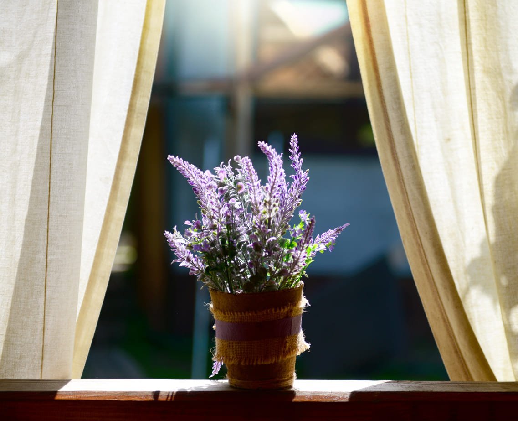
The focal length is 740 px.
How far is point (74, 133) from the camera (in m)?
0.90
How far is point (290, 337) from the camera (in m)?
0.85
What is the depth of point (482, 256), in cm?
92.6
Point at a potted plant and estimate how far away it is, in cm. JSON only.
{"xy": [252, 262], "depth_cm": 84.3}
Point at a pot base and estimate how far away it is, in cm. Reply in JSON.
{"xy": [263, 375], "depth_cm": 84.9}
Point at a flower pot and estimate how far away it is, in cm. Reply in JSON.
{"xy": [259, 336], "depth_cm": 83.1}
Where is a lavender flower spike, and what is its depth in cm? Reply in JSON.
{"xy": [273, 181], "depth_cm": 83.8}
